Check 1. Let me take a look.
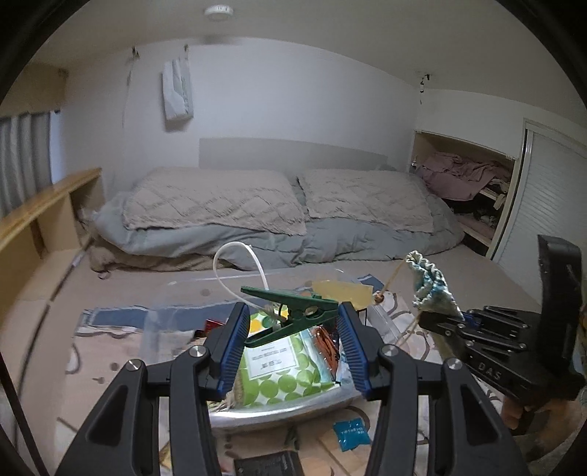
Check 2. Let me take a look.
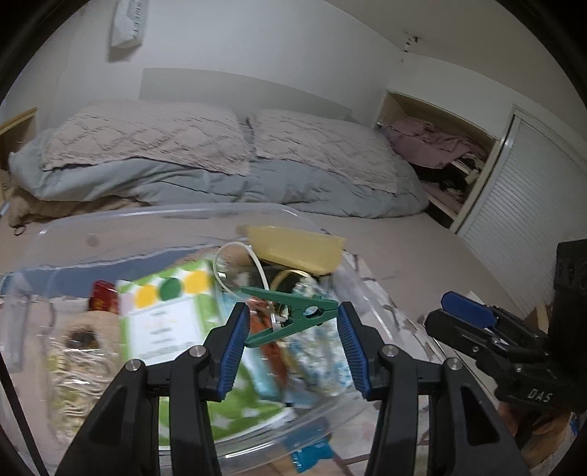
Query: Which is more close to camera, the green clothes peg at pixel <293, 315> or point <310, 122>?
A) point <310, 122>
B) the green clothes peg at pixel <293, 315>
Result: B) the green clothes peg at pixel <293, 315>
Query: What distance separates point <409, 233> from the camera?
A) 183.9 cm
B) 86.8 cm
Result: B) 86.8 cm
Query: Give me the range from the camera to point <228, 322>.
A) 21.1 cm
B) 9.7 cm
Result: B) 9.7 cm
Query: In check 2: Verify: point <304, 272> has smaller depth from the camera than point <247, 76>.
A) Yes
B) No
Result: A) Yes
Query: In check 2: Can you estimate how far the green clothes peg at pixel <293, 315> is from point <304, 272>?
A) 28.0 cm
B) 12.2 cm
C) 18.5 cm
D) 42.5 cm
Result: B) 12.2 cm
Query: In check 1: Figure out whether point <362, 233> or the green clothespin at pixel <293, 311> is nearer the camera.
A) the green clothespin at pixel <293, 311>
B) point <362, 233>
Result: A) the green clothespin at pixel <293, 311>
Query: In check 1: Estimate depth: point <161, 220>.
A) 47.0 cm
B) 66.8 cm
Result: B) 66.8 cm
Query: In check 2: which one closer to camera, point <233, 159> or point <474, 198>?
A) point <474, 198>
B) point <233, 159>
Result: B) point <233, 159>
